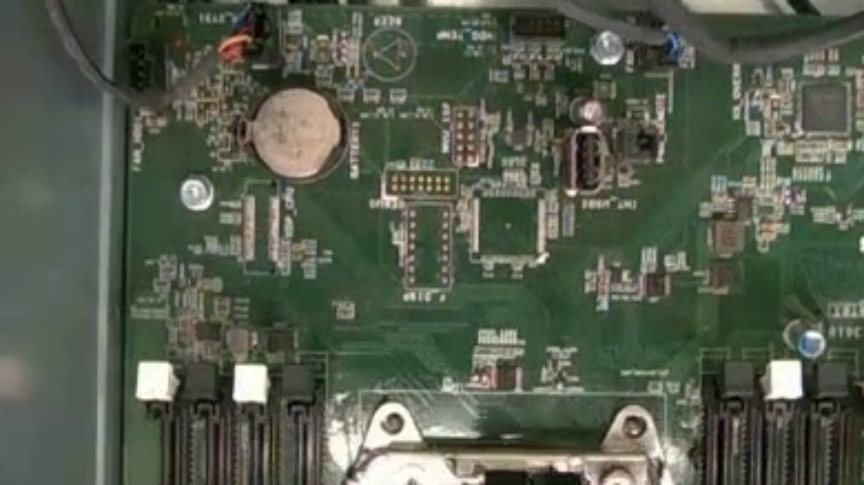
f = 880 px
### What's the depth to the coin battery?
About 7.8 inches

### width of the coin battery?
About 0.8 inches

